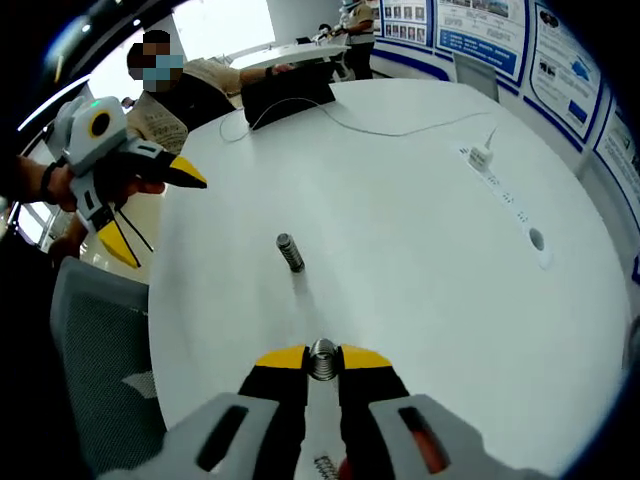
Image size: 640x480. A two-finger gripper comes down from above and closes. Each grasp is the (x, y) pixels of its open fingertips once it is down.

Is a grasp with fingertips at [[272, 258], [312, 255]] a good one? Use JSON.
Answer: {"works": true}

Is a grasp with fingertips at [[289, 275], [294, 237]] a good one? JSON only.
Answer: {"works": true}

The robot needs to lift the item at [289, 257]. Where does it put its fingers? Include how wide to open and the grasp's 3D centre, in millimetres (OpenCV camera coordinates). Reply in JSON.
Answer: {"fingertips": [[275, 264], [308, 247]], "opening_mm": 37, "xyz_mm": [-32, 8, 206]}

